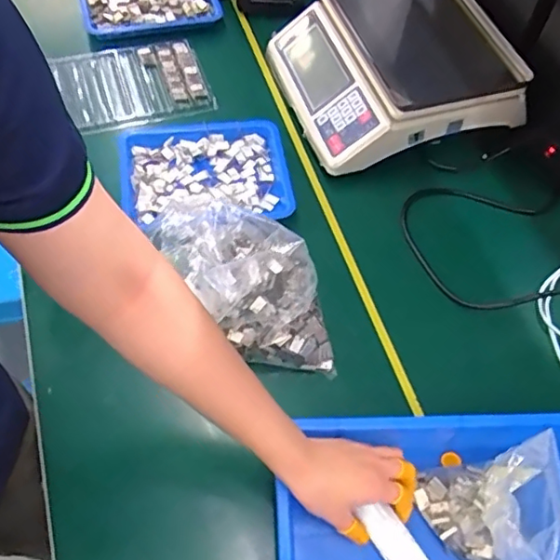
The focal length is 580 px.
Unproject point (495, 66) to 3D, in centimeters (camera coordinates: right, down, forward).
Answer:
(29.3, -29.0, 80.7)

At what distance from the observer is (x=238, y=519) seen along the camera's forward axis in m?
0.59

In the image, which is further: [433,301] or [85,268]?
[433,301]

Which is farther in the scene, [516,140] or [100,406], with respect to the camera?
[516,140]

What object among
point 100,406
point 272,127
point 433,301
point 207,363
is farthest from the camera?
point 272,127

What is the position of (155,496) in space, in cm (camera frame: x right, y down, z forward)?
(-13.0, 22.6, 59.5)

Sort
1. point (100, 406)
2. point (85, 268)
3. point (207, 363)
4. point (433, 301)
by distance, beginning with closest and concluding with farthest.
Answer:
point (85, 268) → point (207, 363) → point (100, 406) → point (433, 301)

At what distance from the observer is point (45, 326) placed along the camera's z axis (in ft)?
2.12

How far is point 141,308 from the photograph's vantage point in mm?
419

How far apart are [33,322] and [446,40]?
0.66 m

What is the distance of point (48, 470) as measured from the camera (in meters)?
0.58

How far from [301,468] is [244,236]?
0.30m

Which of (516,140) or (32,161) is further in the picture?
(516,140)

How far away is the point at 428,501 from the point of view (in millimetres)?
565

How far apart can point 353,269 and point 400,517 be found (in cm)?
30.9

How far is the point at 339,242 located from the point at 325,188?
0.290 feet

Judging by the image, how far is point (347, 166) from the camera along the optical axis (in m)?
0.83

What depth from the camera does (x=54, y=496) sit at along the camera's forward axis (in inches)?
22.40

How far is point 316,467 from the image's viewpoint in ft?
1.62

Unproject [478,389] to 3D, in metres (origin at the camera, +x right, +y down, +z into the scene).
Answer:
(0.228, 0.126, 0.666)

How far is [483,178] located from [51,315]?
24.25 inches

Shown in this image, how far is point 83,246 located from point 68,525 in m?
0.33

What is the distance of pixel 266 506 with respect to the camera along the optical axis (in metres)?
0.59
